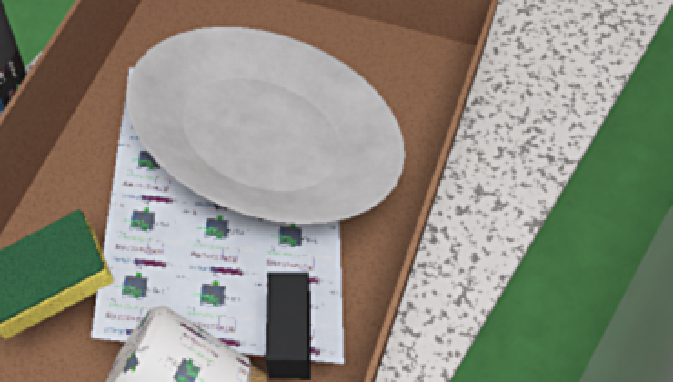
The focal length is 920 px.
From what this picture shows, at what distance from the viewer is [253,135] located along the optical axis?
0.866 meters

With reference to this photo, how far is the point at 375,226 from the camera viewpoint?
0.933 metres

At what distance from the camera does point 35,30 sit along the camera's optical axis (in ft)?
6.525

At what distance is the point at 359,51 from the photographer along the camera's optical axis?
1.052 metres

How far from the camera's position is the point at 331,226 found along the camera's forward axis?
33.72 inches

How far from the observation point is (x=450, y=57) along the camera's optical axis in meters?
1.054

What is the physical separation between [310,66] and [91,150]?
248mm

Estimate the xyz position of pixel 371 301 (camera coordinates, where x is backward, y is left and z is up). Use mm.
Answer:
(-890, -32, -103)

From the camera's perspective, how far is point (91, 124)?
0.978 metres

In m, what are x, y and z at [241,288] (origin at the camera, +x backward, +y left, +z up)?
(-0.800, 0.082, -0.084)

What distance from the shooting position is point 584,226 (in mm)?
1802

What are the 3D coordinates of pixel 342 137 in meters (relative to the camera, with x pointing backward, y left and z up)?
(-0.904, -0.005, 0.052)

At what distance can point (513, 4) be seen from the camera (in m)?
1.104
